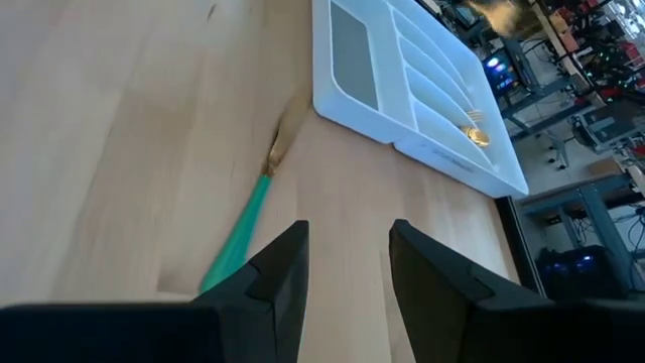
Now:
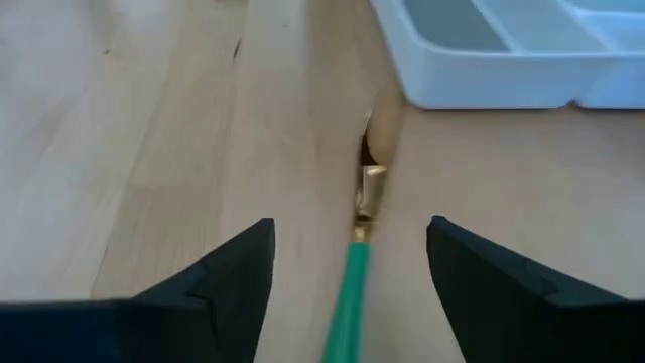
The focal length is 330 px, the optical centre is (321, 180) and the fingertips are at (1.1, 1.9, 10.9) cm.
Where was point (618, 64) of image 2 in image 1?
[415, 136]
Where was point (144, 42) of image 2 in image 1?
out of view
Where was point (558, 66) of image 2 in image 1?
[392, 125]
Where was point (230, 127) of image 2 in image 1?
[200, 73]
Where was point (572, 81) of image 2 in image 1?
[396, 134]
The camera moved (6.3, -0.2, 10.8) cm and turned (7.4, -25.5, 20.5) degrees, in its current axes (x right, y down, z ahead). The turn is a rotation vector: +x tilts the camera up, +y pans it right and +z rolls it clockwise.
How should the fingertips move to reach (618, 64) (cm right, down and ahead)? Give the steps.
In image 1: (415, 136)
Lens distortion: small
Corrected for the turn = (415, 136) rotated by (-7.4, 25.5, -20.5) degrees = (582, 105)
Disparity in y = 105 − 64 = 41 px
Pixels from centre = 105 − 180 = -75 px
Depth = (focal length × move down − pixels from centre × move ahead) / disparity = (330 × (-0.2) − (-75) × 10.8) / 41 = (-66 − (-810)) / 41 = 744 / 41 = 18.1 cm
Right of the camera ≈ 16.5 cm
Down from the camera ≈ -6.5 cm
From the fingertips = (right, down, depth) − fingertips = (16.5, -6.5, 18.1) − (1.1, 1.9, 10.9) = (15.4, -8.4, 7.2) cm
Between the fingers? no
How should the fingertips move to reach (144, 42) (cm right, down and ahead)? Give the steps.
In image 1: out of view, so can't triangulate
Estimated depth ≈ 24.9 cm
Right of the camera ≈ -13.5 cm
Down from the camera ≈ -10.5 cm
From the fingertips = (right, down, depth) − fingertips = (-13.5, -10.5, 24.9) − (1.1, 1.9, 10.9) = (-14.6, -12.4, 14.0) cm
Between the fingers? no
